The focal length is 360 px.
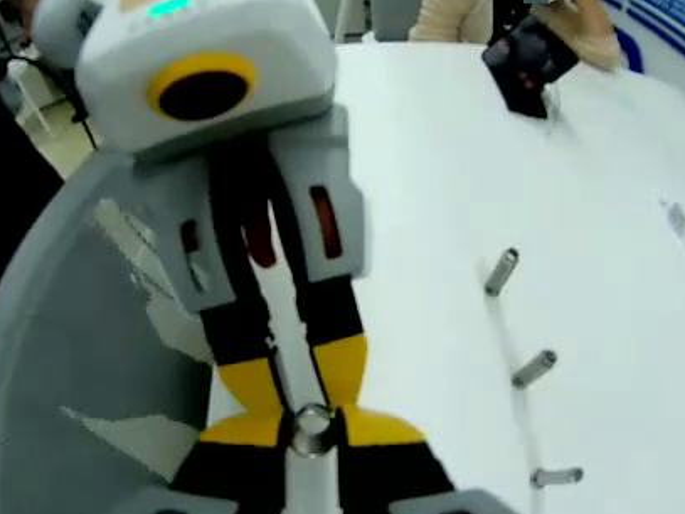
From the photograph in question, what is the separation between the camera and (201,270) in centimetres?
12.3

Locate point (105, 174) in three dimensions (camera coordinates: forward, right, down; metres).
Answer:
(0.234, -0.191, -0.066)

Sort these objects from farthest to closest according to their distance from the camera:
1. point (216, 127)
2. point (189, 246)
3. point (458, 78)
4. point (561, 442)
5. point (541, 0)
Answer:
point (541, 0)
point (458, 78)
point (561, 442)
point (189, 246)
point (216, 127)

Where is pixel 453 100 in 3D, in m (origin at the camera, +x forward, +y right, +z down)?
(0.494, 0.177, -0.241)

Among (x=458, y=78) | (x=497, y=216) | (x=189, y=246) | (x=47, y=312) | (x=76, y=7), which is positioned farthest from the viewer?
(x=458, y=78)

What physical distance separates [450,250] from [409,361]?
0.120m

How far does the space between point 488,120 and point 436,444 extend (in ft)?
1.410

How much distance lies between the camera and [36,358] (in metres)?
0.180

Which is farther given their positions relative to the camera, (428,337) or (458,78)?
(458,78)

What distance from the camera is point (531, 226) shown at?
34.5cm

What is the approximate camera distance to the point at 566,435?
0.729 feet

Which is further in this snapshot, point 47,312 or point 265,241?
point 47,312

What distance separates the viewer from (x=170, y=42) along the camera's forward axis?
0.187 ft

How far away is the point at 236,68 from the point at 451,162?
1.248 feet

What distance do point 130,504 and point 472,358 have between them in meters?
0.272

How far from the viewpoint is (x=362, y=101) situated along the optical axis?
497mm

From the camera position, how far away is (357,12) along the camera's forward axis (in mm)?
1714

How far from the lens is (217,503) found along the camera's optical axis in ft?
0.173

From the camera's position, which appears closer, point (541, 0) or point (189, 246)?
point (189, 246)

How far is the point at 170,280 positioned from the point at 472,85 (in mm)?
578

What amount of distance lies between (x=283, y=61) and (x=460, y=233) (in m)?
0.304

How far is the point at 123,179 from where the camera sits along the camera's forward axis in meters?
0.252

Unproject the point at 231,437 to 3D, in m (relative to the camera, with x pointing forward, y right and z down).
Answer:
(0.080, -0.028, 0.047)
